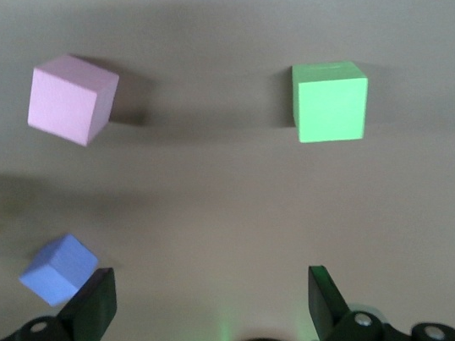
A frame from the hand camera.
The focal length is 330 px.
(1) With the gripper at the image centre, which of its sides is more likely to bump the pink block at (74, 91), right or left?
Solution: left
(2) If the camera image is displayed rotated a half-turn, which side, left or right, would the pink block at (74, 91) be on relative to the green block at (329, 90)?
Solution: right
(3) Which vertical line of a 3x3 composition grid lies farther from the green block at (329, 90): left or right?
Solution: left
